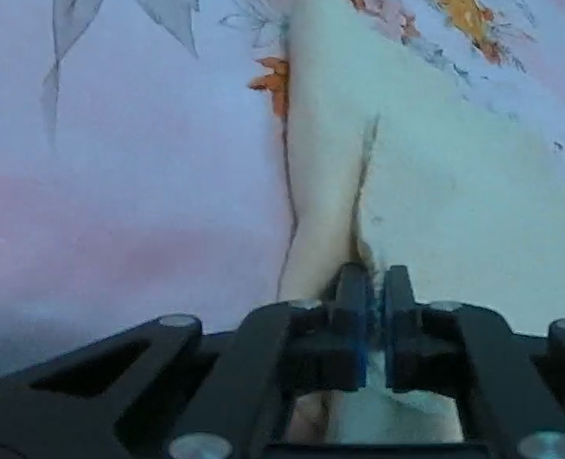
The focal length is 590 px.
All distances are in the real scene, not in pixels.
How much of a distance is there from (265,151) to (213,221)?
36 mm

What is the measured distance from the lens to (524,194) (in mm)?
244

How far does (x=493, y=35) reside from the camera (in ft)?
1.186

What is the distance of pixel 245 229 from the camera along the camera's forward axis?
156mm

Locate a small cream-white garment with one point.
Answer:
(472, 190)

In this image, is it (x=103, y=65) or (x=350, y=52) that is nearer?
(x=103, y=65)

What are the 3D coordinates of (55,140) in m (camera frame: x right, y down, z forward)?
(-0.057, -0.020, 0.138)

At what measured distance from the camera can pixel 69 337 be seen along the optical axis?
115mm

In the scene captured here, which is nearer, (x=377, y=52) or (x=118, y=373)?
(x=118, y=373)

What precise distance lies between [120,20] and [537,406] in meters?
0.160

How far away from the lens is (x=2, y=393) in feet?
0.240

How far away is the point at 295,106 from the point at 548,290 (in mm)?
118

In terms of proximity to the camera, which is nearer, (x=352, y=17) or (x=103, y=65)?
(x=103, y=65)

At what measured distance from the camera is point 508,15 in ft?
1.335

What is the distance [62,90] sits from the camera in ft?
0.482

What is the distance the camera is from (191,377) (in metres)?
0.095

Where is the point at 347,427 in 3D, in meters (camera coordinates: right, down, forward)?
(0.013, 0.045, 0.129)

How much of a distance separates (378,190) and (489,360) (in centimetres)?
10.1
